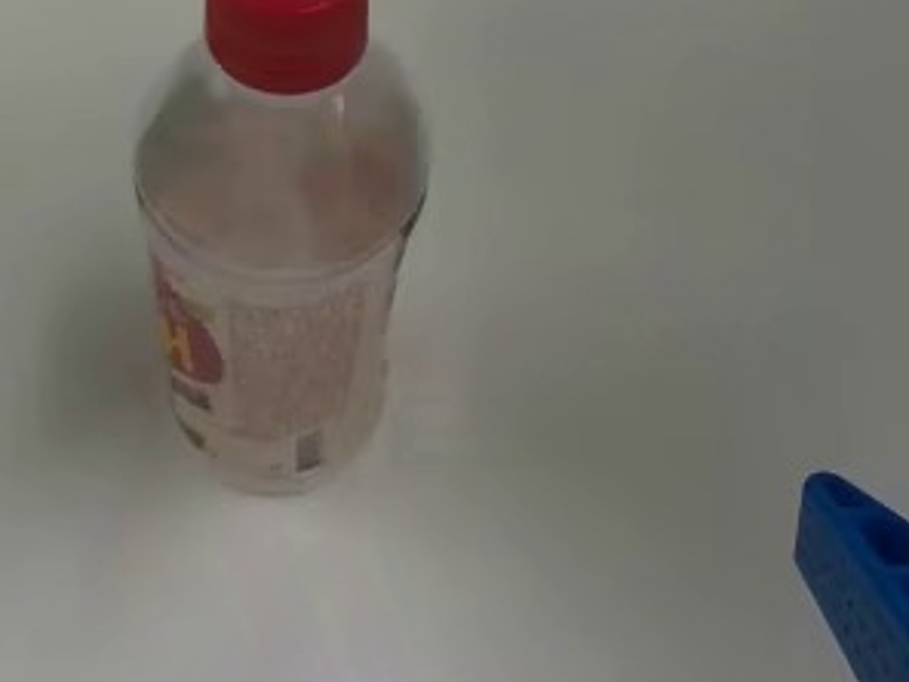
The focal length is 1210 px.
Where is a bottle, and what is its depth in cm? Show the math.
Position in the image: (277, 231)
Edges: (136, 196), (425, 196)
Size in the image = 425 - 136 = 289 px
Physical size ≈ 6.4 cm
Distance from the camera = focal length * physical size / size in the image = 1210 * 6.4 / 289 = 26.8 cm
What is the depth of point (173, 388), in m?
0.36
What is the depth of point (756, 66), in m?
0.48
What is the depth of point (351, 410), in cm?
34.8
